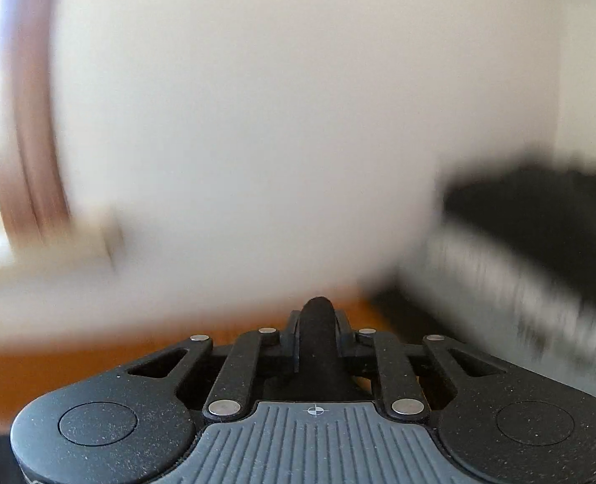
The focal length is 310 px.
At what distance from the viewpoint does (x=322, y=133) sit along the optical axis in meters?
0.233

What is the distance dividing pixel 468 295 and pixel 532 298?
6.0cm

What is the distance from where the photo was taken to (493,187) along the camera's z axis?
0.782 feet

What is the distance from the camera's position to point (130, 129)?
0.194 metres

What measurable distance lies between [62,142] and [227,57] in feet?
0.459

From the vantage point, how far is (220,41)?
0.615 feet

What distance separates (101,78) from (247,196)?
0.491 feet

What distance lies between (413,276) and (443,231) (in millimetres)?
55

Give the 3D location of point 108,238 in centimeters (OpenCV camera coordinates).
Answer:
(-14.9, -0.2, 21.4)

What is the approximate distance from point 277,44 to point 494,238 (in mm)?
237

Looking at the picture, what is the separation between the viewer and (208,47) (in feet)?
0.613

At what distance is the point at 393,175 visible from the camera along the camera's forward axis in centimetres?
26.1

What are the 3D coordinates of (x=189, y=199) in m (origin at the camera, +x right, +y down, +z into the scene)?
(-0.082, -0.032, 0.226)

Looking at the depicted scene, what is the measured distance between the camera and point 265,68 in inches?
8.02

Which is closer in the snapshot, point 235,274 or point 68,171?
point 68,171

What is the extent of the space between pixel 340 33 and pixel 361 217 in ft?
0.515

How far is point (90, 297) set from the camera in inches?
8.97

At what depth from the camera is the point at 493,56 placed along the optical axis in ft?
0.772

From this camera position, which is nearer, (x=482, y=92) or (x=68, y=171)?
(x=68, y=171)

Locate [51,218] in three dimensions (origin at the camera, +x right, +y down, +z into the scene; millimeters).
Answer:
(-192, -18, 187)

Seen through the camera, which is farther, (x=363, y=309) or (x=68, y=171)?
(x=363, y=309)
